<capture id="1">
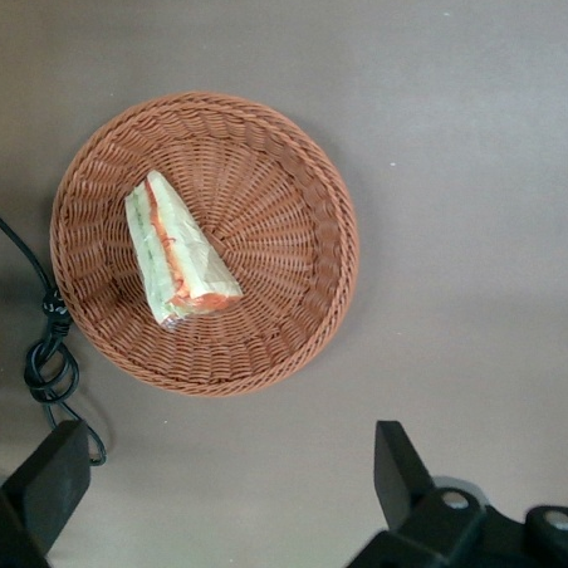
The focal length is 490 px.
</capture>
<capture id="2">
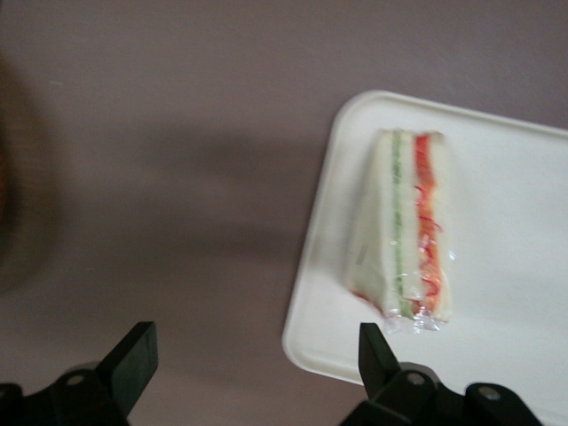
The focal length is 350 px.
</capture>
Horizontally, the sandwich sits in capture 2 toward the right.
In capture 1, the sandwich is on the left.
